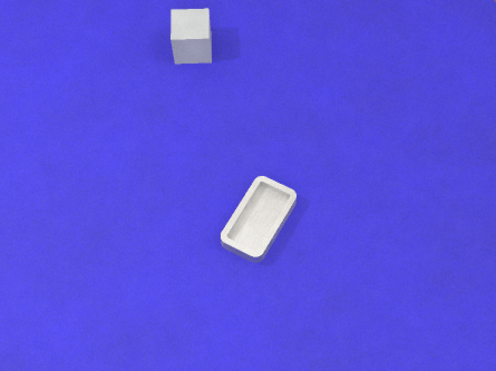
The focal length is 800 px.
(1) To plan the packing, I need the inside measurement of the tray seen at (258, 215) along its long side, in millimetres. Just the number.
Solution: 66
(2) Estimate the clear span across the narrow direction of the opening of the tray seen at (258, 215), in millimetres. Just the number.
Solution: 32
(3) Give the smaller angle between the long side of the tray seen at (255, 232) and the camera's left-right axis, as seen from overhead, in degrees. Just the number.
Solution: 61
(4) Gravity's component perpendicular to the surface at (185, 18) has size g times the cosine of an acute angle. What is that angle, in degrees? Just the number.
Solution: 0
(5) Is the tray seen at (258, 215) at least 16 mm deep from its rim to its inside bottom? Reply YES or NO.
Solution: NO
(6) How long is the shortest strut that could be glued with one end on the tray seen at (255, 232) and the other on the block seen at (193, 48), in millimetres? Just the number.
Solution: 150
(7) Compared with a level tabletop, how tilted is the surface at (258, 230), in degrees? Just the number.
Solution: 0
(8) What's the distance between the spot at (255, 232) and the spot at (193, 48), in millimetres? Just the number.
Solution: 206
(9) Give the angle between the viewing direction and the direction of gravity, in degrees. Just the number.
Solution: 30
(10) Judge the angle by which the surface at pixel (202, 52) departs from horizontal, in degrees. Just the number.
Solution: 90
